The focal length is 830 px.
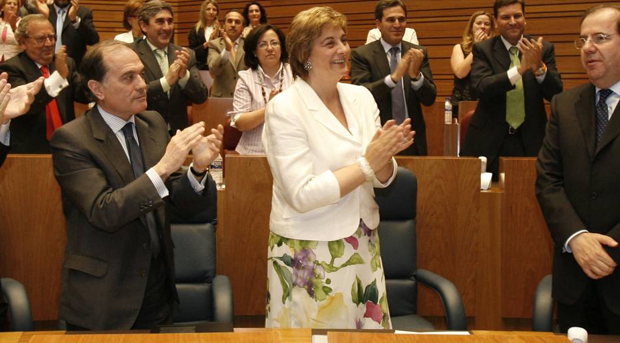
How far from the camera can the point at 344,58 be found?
2.58 metres

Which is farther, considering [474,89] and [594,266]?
[474,89]

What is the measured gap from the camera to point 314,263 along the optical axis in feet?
8.18

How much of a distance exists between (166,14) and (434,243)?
7.34ft

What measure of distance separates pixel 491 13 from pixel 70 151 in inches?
234

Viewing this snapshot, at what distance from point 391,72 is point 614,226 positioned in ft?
7.83

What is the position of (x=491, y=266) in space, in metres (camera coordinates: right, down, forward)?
(0.79, 0.42, 3.74)

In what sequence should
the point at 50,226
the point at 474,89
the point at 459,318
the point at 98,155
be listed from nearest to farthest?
1. the point at 98,155
2. the point at 459,318
3. the point at 50,226
4. the point at 474,89

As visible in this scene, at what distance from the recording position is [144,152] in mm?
2454

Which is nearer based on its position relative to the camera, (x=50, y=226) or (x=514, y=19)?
(x=50, y=226)

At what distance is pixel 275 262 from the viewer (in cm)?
256

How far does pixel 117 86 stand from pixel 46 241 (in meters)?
1.35

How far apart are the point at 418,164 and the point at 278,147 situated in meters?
1.24

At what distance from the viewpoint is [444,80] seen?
841 cm

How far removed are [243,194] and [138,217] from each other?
1.37m

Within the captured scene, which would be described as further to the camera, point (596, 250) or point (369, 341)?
point (596, 250)

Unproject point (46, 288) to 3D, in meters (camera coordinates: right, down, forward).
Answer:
(-1.14, 0.51, 3.49)

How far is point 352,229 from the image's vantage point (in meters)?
2.50

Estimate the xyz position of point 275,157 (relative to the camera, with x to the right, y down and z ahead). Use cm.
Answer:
(-11, -4, 250)

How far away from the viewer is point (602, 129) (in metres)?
2.71

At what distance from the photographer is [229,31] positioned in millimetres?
6162

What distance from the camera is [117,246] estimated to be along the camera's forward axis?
232 cm

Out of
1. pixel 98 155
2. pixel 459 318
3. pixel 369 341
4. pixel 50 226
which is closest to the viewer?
pixel 369 341
